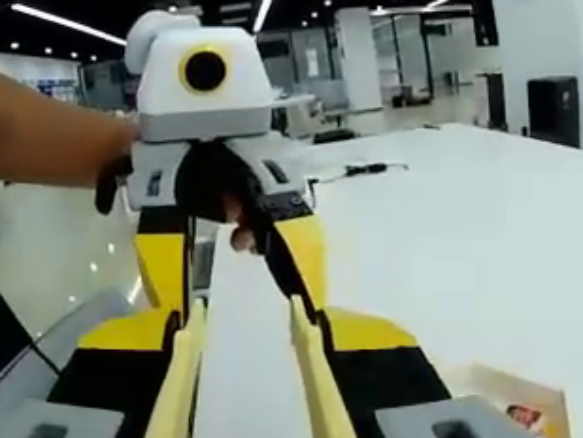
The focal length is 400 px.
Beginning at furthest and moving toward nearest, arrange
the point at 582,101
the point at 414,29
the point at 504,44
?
the point at 414,29 → the point at 504,44 → the point at 582,101

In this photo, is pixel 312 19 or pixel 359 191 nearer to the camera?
pixel 359 191

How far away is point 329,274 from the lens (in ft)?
2.289

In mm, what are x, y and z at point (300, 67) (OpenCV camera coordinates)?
(163, -2226, 5587)

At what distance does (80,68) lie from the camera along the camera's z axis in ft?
17.966

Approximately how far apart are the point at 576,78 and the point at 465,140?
5.254 feet

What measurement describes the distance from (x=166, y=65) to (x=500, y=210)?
81.7 centimetres

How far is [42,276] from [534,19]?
13.993 ft

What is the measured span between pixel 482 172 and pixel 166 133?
107.4 centimetres

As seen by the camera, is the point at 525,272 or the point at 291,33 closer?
the point at 525,272

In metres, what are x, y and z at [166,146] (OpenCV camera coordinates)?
(-0.072, -0.041, 0.220)

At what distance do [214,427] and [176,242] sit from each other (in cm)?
31.5

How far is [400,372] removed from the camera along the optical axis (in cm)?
8.1

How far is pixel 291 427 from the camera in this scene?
38.4cm

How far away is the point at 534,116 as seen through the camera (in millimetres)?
2458

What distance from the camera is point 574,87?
7.121 feet

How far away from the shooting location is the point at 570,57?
217.3cm

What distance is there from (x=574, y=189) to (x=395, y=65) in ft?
17.434

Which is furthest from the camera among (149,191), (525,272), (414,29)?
(414,29)

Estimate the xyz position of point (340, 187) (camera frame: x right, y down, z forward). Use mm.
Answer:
(146, -90, 1181)

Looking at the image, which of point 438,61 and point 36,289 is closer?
point 36,289

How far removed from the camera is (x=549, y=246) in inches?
24.43

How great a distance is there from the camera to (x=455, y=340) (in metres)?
0.470
